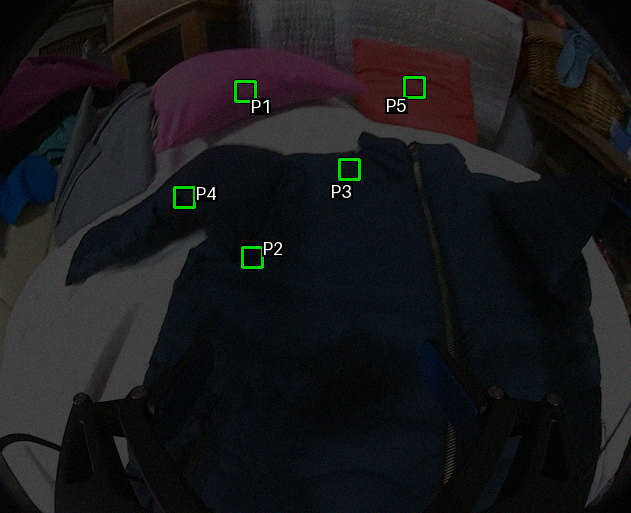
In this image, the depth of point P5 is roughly 49.2 centimeters.
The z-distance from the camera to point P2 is 20.1 centimeters.
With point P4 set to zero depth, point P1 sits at 12.1 centimeters.
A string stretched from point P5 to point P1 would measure 50.4 centimeters.
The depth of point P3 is 28.3 centimeters.
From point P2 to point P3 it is 17.2 centimeters.
